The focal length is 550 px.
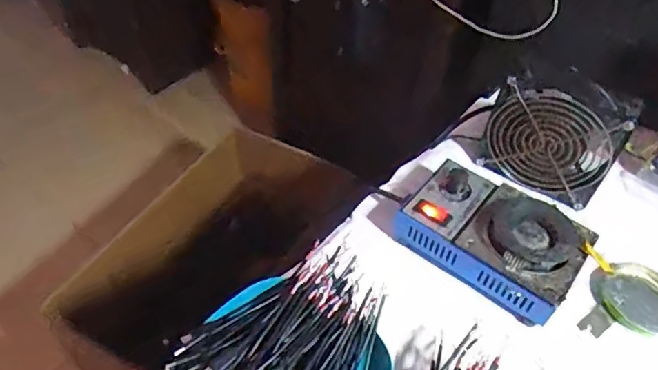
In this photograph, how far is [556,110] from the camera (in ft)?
1.67

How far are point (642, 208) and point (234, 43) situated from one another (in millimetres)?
970

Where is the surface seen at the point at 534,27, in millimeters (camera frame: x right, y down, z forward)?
(249, -190, 663)

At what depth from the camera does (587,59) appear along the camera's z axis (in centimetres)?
64.1

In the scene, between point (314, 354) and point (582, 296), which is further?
point (582, 296)

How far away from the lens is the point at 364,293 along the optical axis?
1.397ft

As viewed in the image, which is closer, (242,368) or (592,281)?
(242,368)

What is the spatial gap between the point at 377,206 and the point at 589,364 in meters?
0.23

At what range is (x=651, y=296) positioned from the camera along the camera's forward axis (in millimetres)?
482

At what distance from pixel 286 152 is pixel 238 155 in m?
0.09

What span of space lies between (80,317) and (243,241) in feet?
0.94

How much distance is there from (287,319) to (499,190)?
234mm

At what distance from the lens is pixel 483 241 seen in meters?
0.47

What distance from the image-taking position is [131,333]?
91.6 cm

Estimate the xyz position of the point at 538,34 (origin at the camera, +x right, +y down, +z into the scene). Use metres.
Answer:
(0.255, -0.183, 0.667)

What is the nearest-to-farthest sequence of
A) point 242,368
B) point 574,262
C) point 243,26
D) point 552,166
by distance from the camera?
point 242,368 < point 574,262 < point 552,166 < point 243,26

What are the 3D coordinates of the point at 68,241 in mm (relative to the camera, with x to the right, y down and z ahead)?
(-507, 111, 1066)

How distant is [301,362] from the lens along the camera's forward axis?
38.8 centimetres

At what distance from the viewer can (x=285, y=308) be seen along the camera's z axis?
0.41 meters

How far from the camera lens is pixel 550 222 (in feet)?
1.52

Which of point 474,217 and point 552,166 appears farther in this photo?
point 552,166

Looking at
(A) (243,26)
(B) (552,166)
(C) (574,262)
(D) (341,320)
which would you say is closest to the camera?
(D) (341,320)

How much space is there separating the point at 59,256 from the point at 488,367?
0.92 m
